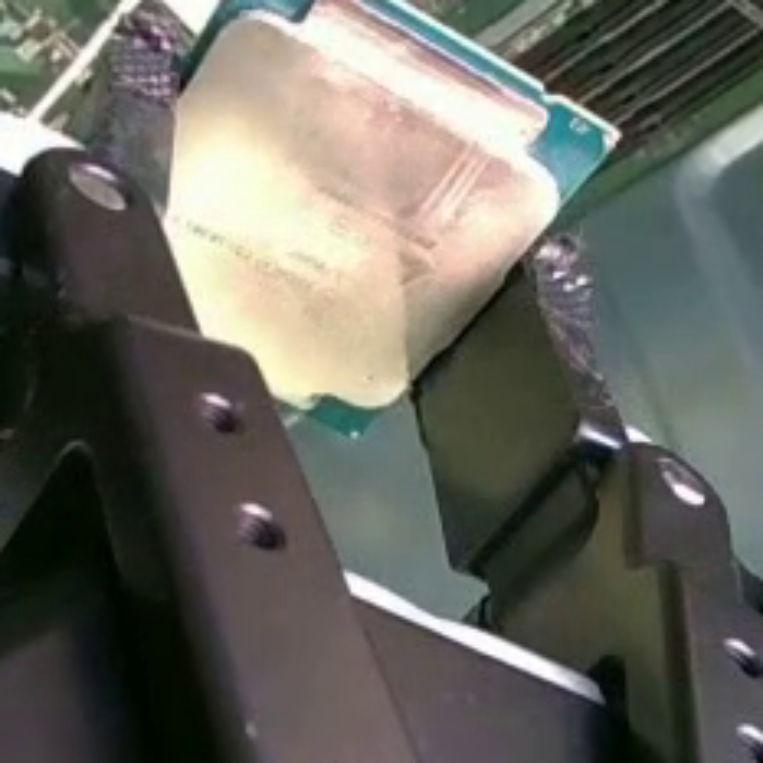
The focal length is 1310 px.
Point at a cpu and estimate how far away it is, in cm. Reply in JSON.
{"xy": [365, 168], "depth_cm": 13.9}
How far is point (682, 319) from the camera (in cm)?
28.3
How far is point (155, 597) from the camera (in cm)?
7.3
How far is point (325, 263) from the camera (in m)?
0.147
